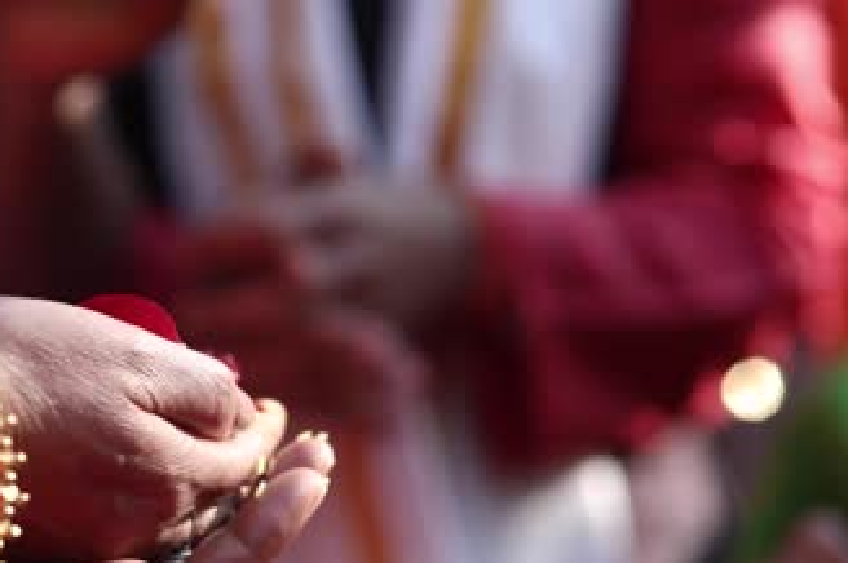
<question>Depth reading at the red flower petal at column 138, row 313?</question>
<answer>0.994 m from the camera.</answer>
